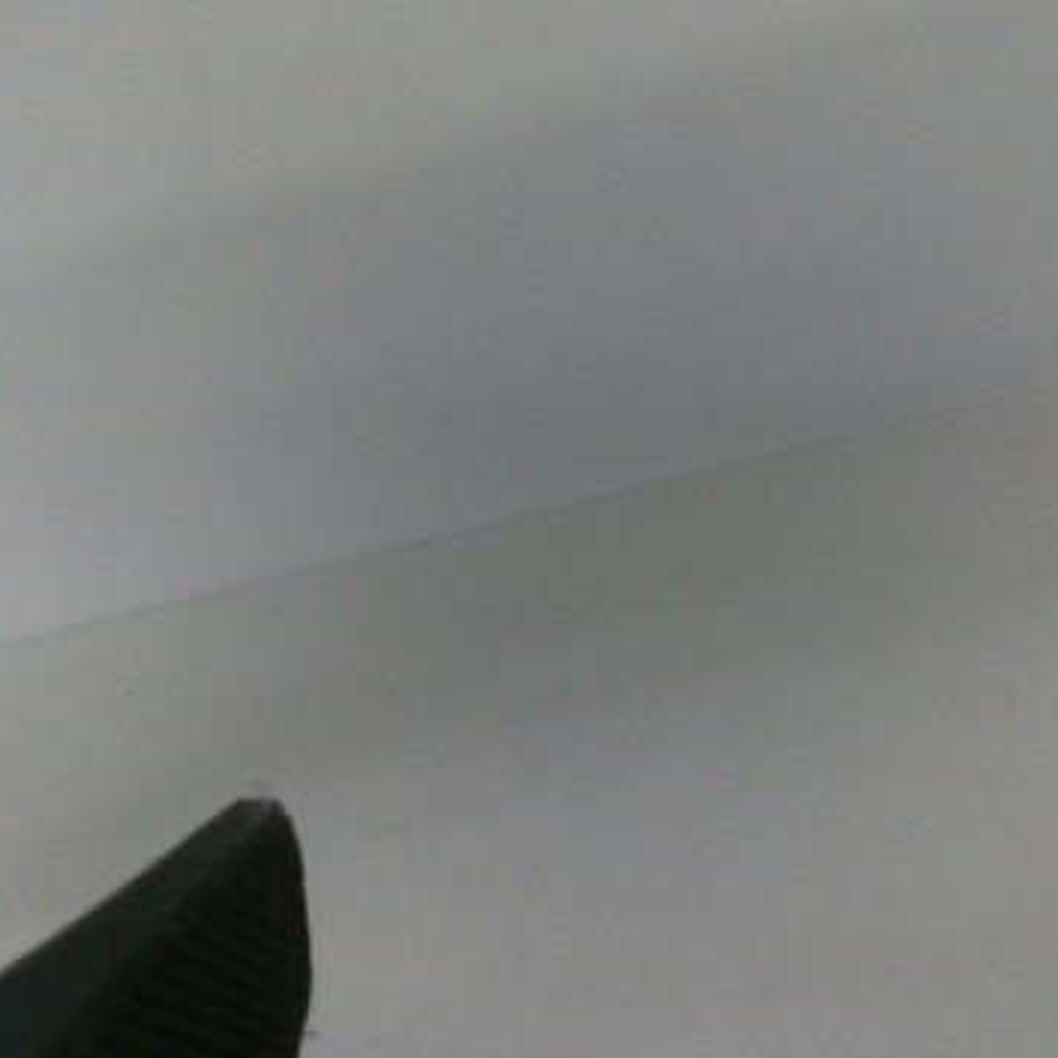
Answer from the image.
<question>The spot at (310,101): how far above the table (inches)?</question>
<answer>8.4 in.</answer>
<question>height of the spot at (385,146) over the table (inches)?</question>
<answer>7.4 in.</answer>
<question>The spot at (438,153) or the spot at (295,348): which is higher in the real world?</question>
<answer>The spot at (438,153).</answer>
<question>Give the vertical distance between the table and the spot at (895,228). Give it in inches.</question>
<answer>3.7 in.</answer>
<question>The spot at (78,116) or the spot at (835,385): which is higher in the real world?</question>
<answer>The spot at (78,116).</answer>
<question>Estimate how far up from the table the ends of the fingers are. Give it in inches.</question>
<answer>7.0 in.</answer>
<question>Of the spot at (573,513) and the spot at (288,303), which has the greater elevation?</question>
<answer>The spot at (288,303).</answer>
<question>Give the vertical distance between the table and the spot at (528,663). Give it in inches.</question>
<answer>0.0 in.</answer>
